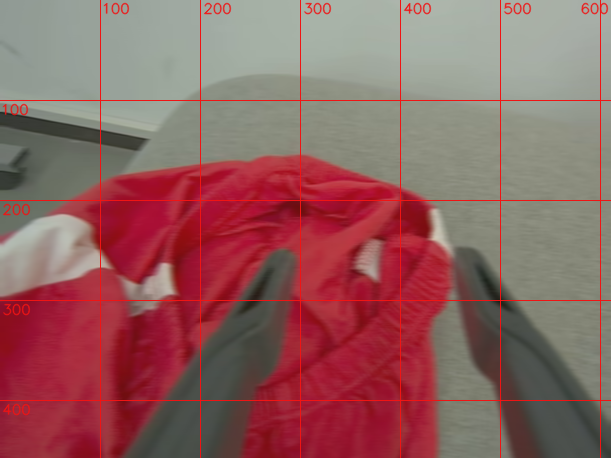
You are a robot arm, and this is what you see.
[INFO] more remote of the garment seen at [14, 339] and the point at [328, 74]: point at [328, 74]
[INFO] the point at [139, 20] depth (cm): 54
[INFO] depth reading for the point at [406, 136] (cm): 27
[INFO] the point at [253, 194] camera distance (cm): 21
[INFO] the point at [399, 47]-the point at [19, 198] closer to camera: point at [399, 47]
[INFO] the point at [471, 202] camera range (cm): 23
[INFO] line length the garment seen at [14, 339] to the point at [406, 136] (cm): 24
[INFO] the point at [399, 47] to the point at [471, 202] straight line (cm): 30
